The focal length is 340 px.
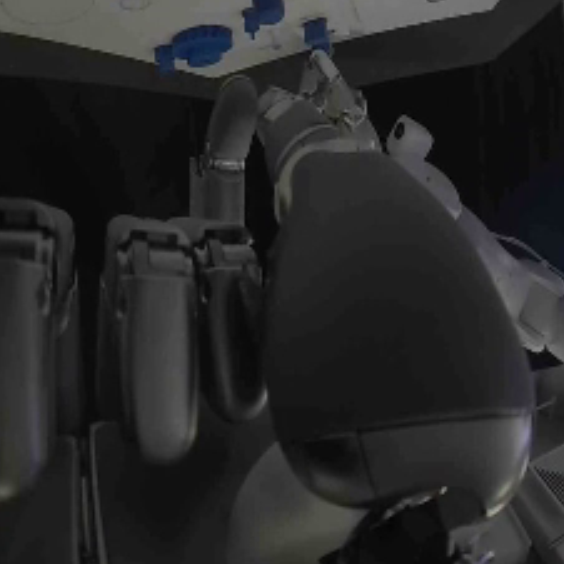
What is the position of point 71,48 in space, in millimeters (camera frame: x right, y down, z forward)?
(-191, -159, 230)

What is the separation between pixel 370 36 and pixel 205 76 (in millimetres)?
240

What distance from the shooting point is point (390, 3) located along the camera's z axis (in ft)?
0.813

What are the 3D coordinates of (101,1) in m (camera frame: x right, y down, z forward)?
(-0.124, -0.147, 0.171)

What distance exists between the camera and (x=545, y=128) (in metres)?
1.028

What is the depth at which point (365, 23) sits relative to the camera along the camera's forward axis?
11.59 inches

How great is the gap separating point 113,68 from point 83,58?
57 millimetres

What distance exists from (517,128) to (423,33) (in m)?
0.976

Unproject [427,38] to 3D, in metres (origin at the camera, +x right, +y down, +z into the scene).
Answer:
(0.215, -0.265, 0.398)

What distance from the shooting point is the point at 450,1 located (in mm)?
252

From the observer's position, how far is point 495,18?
328 mm

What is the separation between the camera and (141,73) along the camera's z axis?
354 mm

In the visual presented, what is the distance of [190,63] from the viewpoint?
0.933 ft

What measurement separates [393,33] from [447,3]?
11.3cm

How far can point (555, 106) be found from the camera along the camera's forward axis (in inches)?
39.32

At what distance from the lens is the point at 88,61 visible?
27.1cm
